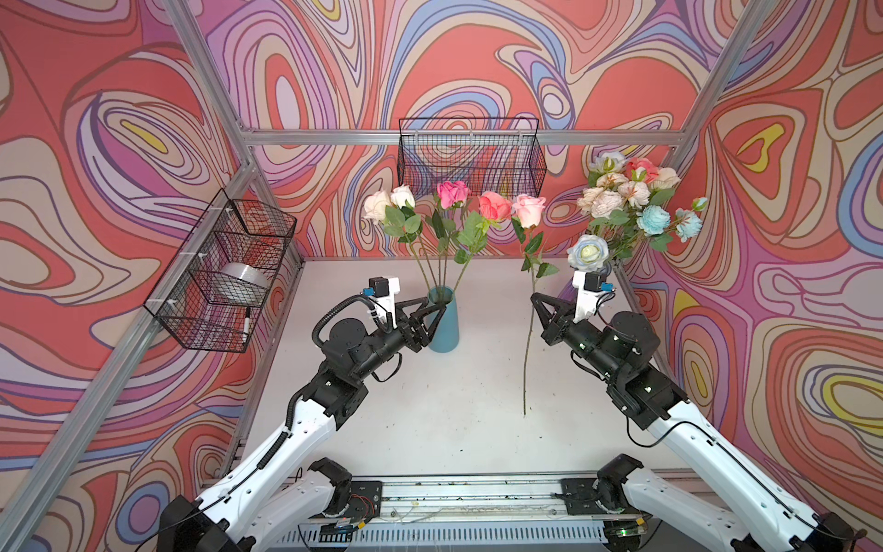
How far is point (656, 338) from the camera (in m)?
0.494
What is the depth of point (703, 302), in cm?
87.0
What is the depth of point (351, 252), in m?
1.260
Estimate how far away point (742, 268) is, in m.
0.757
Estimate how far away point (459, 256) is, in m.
0.758
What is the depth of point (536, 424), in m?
0.871
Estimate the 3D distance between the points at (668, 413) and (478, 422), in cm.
47.2
